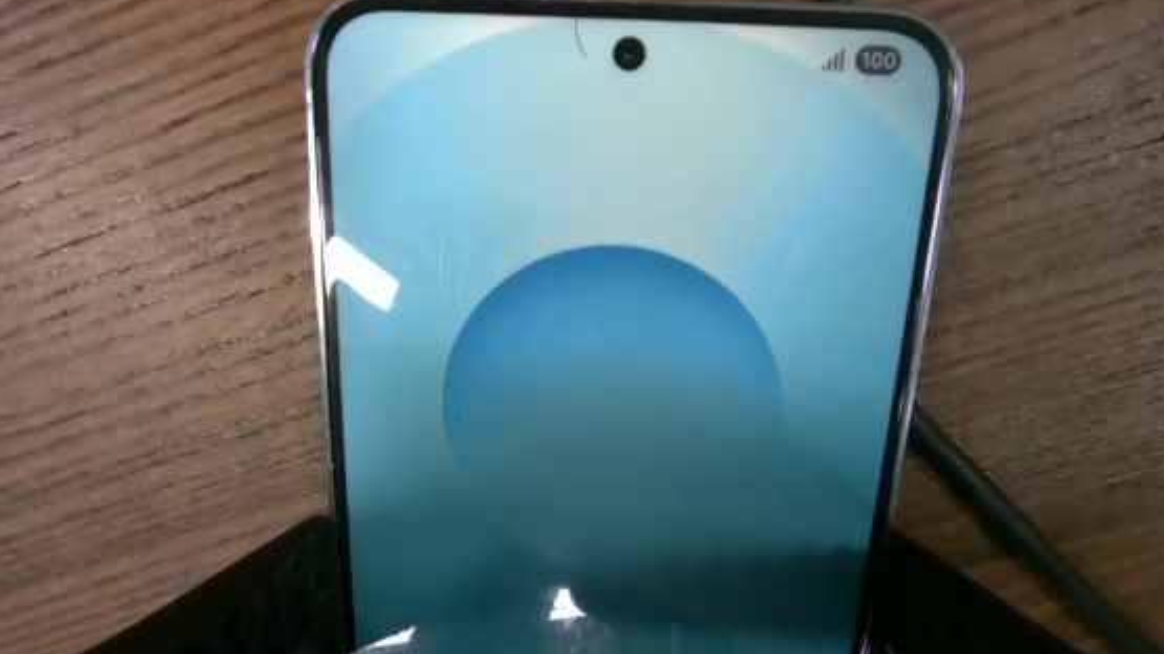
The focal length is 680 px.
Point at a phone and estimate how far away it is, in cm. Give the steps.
Position in the image: (630, 179)
Edges: (321, 337), (917, 351)
Size in the image = √((917 − 321)² + (351 − 337)²) = 596 px
Actual size ≈ 6.8 cm
Depth = focal length × actual size ÷ size in the image = 680 × 6.8 ÷ 596 = 7.8 cm
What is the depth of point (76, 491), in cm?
9.7
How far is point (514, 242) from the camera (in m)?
0.07
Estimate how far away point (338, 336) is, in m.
0.08
